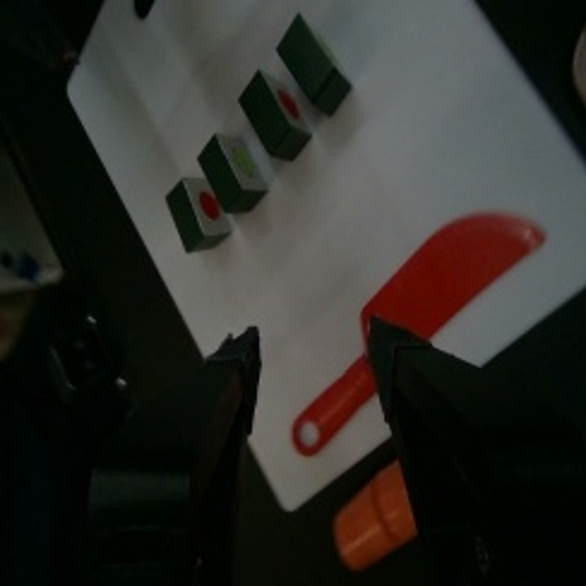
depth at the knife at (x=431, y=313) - 9.7 inches.
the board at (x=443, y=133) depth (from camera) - 9.2 inches.
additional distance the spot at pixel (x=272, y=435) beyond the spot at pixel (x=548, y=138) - 3.5 inches.
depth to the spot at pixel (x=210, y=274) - 12.1 inches.
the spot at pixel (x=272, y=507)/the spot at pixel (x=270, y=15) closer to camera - The spot at pixel (x=270, y=15).
